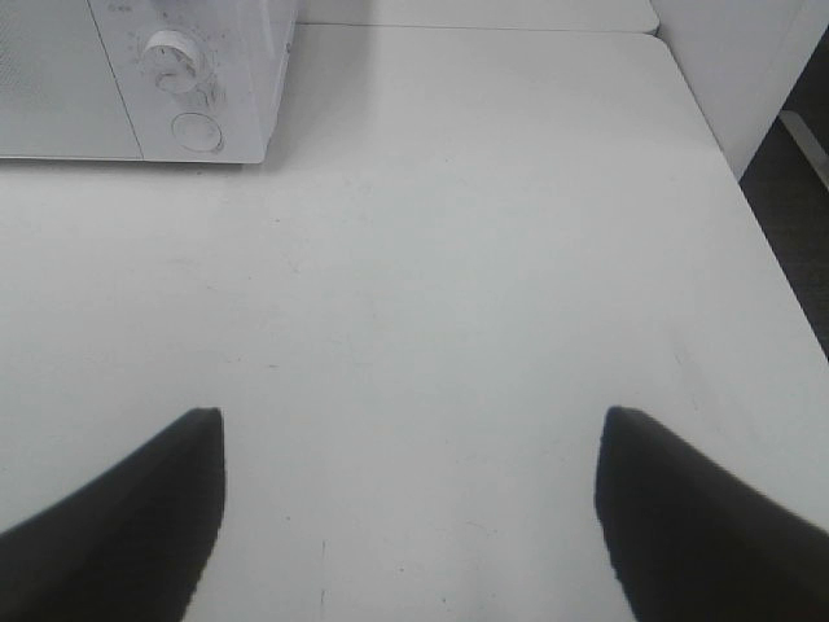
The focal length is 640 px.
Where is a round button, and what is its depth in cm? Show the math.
Pixel: (197, 132)
Edges: (172, 132), (220, 132)
Apparent size = 220 - 172 = 48 px
Physical size ≈ 3.6 cm
Depth = focal length · physical size / apparent size = 640 · 3.6 / 48 = 48.0 cm
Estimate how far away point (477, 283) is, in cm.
46.3
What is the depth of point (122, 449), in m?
0.373
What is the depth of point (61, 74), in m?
0.450
